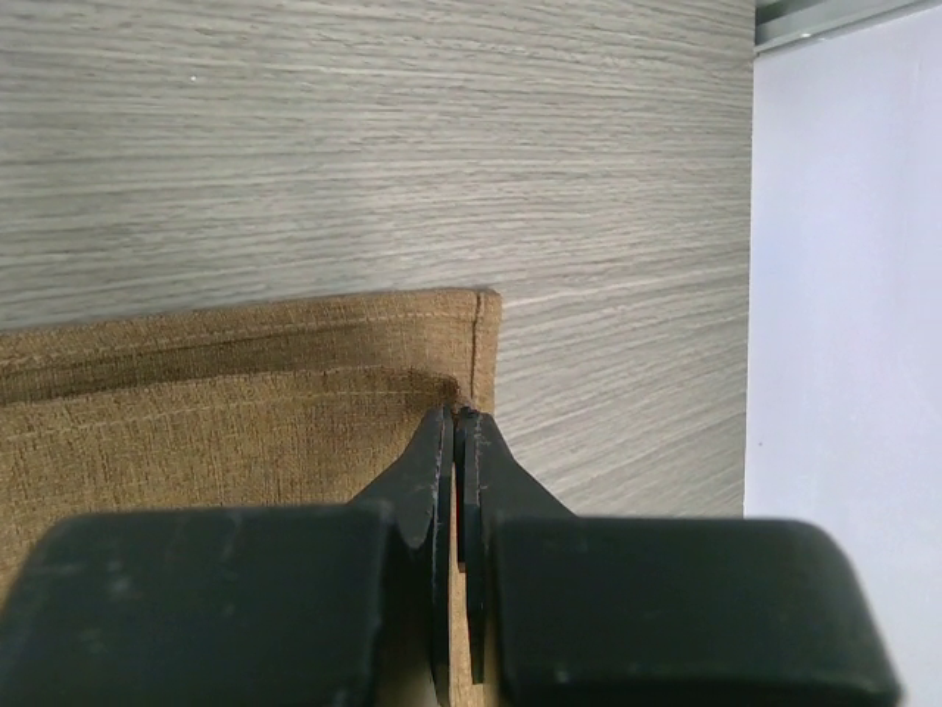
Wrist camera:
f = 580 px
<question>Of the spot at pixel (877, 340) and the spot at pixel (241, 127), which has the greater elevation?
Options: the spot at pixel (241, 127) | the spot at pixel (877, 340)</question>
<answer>the spot at pixel (877, 340)</answer>
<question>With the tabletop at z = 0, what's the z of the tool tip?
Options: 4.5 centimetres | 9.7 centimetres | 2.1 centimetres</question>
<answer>4.5 centimetres</answer>
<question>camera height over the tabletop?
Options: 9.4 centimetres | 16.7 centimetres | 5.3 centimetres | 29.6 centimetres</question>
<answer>16.7 centimetres</answer>
